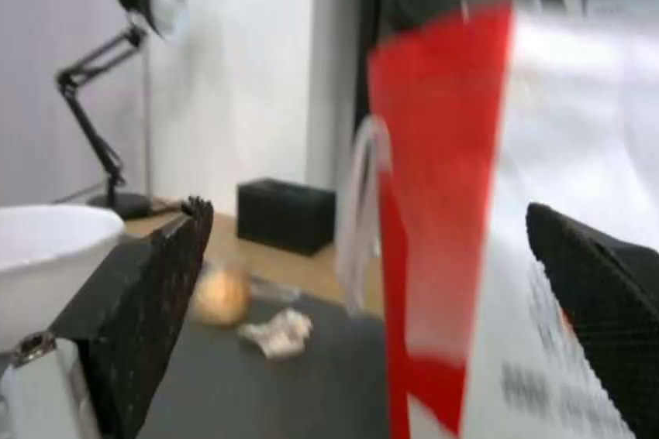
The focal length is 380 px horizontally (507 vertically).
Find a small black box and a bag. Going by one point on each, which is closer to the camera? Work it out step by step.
Small black box: at (283, 215), depth ≈ 81.4 cm
Bag: at (508, 108), depth ≈ 16.6 cm
Depths: 16.6 < 81.4
Closer to the camera: bag
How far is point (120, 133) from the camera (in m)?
1.12
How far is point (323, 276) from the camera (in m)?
0.72
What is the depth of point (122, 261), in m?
0.09
